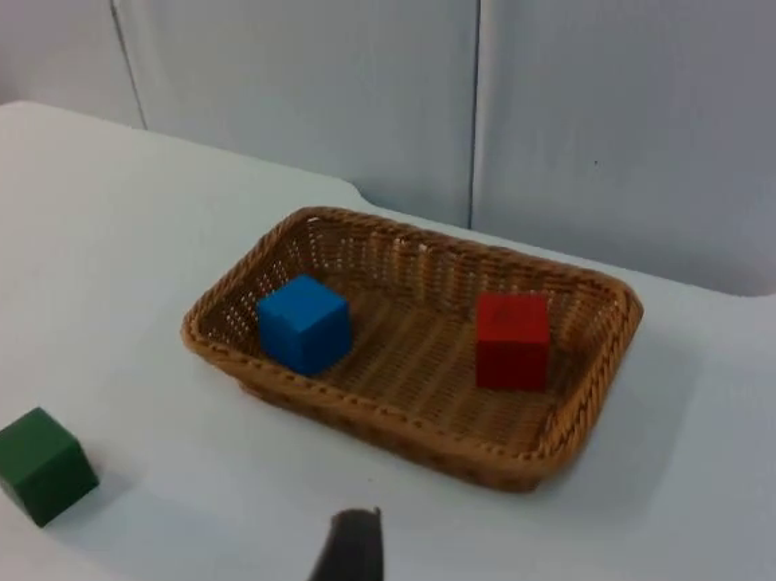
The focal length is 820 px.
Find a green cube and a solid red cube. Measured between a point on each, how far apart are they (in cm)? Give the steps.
Green cube: at (40, 466), depth ~ 52.5 cm
Solid red cube: at (512, 342), depth ~ 55.5 cm
Offset across the image ~ 31.7 cm
Depth offset = 55.5 - 52.5 = 3.0 cm
Straight-line distance = sqrt(offset across the image**2 + depth offset**2) = sqrt(31.7**2 + 3.0**2) = 31.8 cm
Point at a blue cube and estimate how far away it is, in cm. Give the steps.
Position in the image: (306, 329)
Opposite edges: (281, 289), (330, 365)
Span in the image = sqrt((330 - 281)**2 + (365 - 289)**2) = 90 px
True span ~ 6.9 cm
Distance = focal length * true span / span in the image = 820 * 6.9 / 90 = 62.9 cm
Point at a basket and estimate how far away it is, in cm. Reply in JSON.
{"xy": [404, 395], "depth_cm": 59.6}
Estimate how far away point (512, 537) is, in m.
0.515
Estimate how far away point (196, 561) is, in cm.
52.0
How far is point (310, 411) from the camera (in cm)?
58.3
